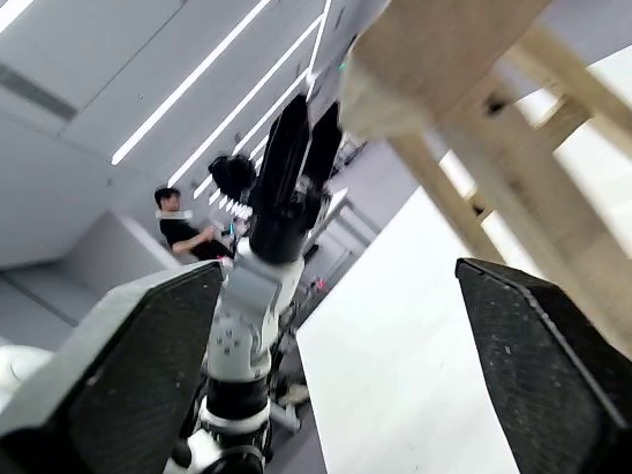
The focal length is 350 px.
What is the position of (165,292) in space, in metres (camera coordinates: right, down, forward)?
(-0.030, 0.011, 0.071)

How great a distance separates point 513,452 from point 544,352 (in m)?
0.026

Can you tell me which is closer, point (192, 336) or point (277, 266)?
point (192, 336)

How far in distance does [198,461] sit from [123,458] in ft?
1.126

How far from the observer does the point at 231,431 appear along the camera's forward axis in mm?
356

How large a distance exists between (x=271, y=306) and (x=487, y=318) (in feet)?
0.887

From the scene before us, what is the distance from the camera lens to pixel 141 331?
0.063 meters

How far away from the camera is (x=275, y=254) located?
1.051 ft

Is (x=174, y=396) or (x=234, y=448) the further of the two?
(x=234, y=448)

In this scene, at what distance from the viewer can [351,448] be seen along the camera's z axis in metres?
0.363

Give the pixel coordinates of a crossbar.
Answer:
(595, 102)

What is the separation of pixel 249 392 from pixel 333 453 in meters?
0.119

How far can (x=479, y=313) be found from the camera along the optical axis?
0.086 m

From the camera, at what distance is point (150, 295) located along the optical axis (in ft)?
0.223

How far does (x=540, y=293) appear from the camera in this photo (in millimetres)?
65

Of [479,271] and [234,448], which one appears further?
[234,448]

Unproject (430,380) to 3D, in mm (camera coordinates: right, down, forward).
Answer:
(118, 147, 350)

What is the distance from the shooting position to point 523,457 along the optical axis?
2.58 inches
